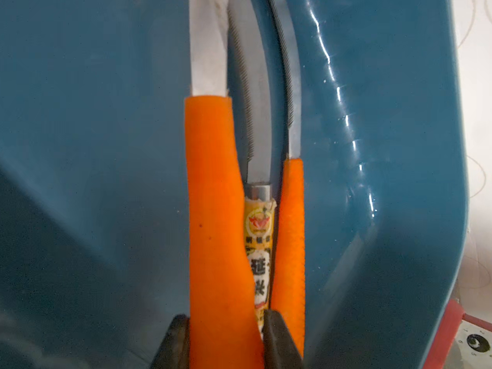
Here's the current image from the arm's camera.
Prompt: For alignment with the wooden handle at <288, 284>, is a rightward move of the end effector required?
Response: Yes

Prompt: What's the straight-line gap from fingertip to the orange-handled sickle at <226, 350> in mm? Reply in plain English.
Response: It's 20 mm.

